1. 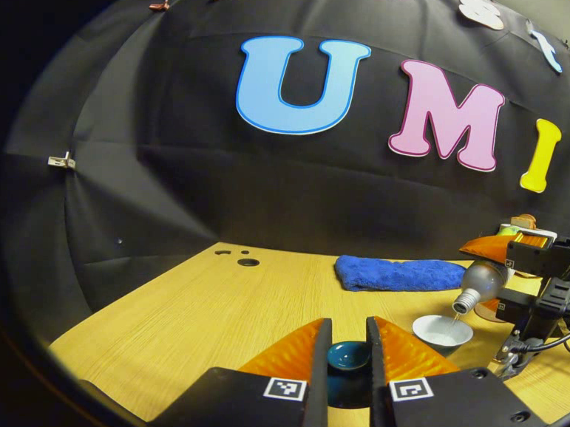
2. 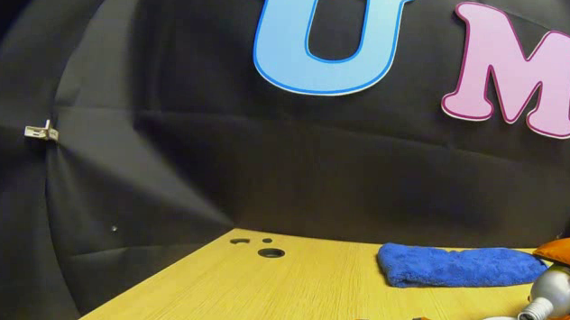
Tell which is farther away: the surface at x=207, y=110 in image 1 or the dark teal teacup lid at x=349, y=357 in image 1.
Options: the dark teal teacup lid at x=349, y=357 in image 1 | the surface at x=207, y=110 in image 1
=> the surface at x=207, y=110 in image 1
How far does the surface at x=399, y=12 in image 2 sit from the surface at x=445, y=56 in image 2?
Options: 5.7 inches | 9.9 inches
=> 5.7 inches
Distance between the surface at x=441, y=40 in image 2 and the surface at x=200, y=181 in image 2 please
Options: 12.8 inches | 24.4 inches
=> 24.4 inches
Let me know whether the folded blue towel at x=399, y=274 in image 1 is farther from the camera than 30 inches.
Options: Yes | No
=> No
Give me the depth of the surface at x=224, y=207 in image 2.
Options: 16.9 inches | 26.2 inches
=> 26.2 inches
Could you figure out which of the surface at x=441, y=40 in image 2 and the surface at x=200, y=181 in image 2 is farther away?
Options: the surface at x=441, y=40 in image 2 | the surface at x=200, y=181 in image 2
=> the surface at x=200, y=181 in image 2
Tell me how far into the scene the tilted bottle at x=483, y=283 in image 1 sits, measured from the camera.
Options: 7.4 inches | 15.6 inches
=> 7.4 inches
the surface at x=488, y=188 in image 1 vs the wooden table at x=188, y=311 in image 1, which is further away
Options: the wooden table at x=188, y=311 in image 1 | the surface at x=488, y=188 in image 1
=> the surface at x=488, y=188 in image 1
